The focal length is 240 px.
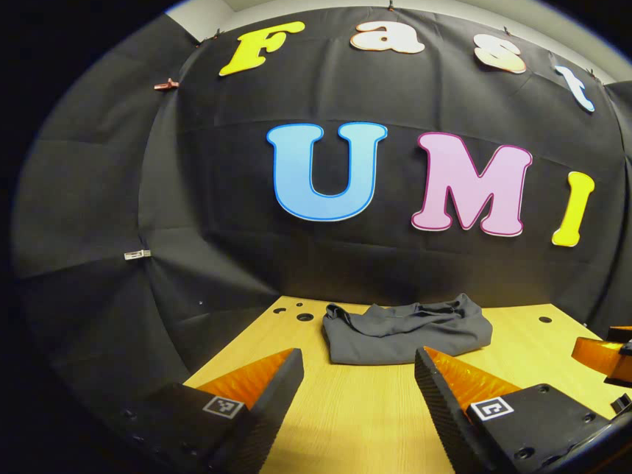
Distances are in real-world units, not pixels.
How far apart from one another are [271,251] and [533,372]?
85.0cm

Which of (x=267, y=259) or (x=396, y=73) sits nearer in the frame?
(x=396, y=73)

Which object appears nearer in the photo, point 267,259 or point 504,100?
point 504,100

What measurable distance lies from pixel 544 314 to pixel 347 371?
2.450 feet

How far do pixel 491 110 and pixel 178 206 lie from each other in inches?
40.49

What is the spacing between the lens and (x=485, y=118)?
0.43 meters

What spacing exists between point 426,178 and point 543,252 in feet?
1.60

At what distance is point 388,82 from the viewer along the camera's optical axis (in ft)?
1.59

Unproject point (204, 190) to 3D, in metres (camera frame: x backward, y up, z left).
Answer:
(-0.755, 0.186, 0.398)

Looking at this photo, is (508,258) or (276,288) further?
(276,288)

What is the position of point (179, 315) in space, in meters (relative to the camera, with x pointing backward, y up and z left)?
(-0.683, -0.292, 0.494)

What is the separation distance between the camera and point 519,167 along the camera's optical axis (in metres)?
0.44

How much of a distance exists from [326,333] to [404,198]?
0.47 metres

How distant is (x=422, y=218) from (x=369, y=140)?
10.84 inches

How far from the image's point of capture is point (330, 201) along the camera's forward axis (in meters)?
0.64

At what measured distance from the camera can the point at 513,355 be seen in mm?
360

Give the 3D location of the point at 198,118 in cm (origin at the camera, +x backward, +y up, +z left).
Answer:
(-68.8, 48.6, 45.8)

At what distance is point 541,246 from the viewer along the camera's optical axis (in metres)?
0.48

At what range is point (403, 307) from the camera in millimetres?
671

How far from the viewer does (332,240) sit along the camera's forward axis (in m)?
0.69

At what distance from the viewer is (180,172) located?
73.5 cm
